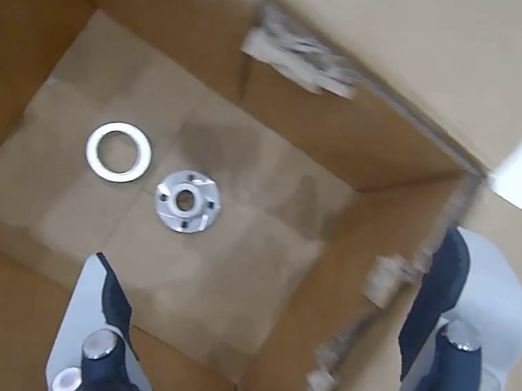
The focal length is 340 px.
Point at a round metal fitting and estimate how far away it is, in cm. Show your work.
Position in the image: (189, 203)
Endpoints: (156, 201), (219, 201)
Size in the image = 219 − 156 = 63 px
Real size ≈ 5.5 cm
Depth = focal length × real size / size in the image = 340 × 5.5 / 63 = 29.7 cm
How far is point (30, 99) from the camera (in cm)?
27.3
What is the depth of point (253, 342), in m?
0.329
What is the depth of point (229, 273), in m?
0.321
